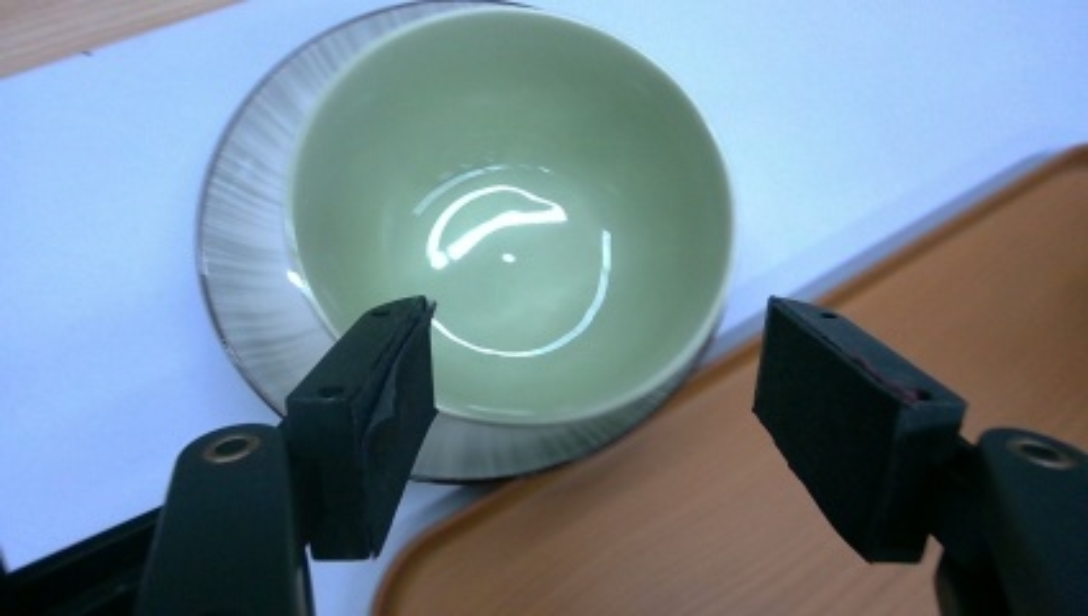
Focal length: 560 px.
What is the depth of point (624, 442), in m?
0.20
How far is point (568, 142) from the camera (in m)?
0.21
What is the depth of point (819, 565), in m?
0.20
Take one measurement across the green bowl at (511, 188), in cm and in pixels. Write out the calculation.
Physical size ≈ 13.0 cm
Edges: (288, 215), (730, 215)
Apparent size = 730 − 288 = 442 px
